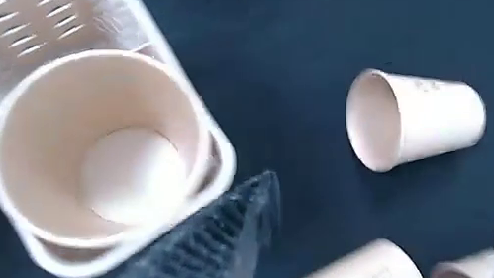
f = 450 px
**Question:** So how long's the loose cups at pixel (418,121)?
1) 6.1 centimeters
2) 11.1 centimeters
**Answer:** 2

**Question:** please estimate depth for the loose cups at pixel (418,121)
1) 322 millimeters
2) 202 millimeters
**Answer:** 1

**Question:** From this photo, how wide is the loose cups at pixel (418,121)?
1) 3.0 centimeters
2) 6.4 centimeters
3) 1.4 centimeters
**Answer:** 2

